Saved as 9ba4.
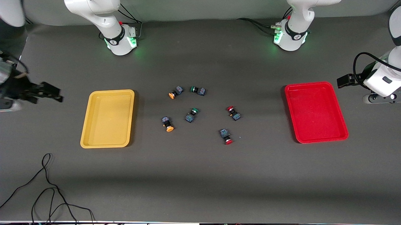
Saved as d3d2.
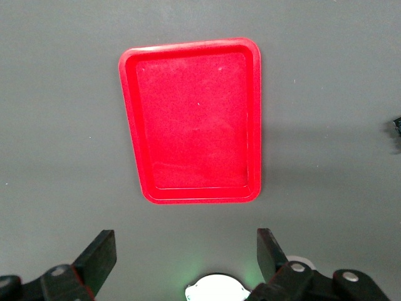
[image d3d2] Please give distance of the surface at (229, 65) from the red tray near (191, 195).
around 29.6 cm
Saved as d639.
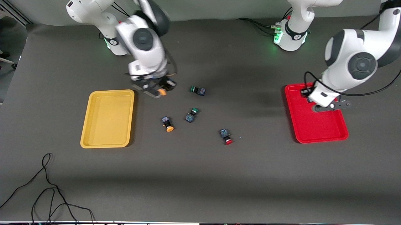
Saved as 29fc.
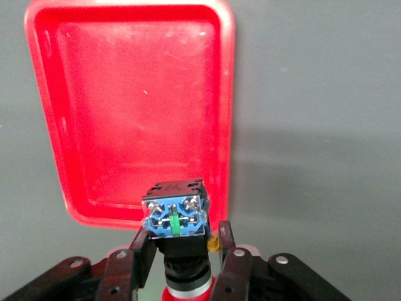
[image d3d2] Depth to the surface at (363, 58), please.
around 43.9 cm
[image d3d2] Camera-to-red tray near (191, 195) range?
around 56.4 cm
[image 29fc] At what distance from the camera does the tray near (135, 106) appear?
around 35.3 cm
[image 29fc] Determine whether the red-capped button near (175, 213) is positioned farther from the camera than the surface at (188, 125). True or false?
false
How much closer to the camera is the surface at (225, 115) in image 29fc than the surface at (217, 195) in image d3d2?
23.4 cm
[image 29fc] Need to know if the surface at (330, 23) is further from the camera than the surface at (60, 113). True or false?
false
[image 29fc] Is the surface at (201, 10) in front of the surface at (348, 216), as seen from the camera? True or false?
true
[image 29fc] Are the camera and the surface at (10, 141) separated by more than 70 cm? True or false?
false
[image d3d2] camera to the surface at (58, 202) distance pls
around 62.1 cm
